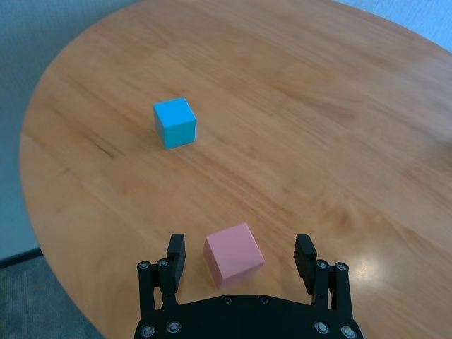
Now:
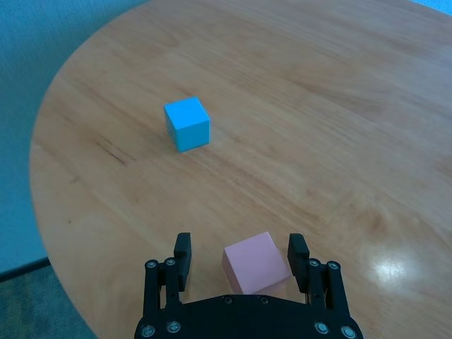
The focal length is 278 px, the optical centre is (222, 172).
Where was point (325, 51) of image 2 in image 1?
[306, 60]
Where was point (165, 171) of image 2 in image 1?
[152, 166]
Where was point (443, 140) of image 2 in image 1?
[406, 147]
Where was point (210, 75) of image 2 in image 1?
[197, 77]
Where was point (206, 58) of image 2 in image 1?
[194, 60]
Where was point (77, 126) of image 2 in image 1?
[67, 120]
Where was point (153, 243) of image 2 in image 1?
[140, 232]
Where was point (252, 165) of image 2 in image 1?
[234, 164]
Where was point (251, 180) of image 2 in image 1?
[232, 177]
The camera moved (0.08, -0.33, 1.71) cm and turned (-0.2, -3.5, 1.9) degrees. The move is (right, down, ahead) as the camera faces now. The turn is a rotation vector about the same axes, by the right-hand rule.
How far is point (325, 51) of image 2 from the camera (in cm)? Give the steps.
In image 1: (306, 60)
Lens distortion: small
Without the rotation = (306, 60) rotated by (0.2, 3.5, -1.9) degrees = (321, 54)
Parallax in x = 321 - 325 = -4 px, too small to triangulate
Depth by eye ≈ 34.7 cm
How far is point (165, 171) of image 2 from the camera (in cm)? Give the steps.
In image 1: (152, 166)
Lens distortion: small
Without the rotation = (152, 166) rotated by (0.2, 3.5, -1.9) degrees = (170, 167)
Parallax in x = 170 - 165 = 5 px, too small to triangulate
Depth by eye ≈ 23.1 cm
